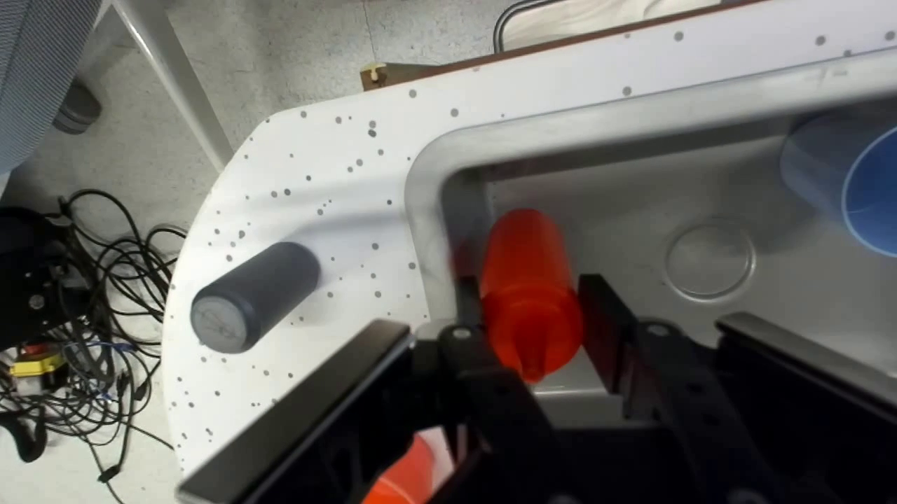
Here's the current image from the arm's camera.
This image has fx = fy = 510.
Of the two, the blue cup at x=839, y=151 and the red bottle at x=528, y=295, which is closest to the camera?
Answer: The red bottle is in front.
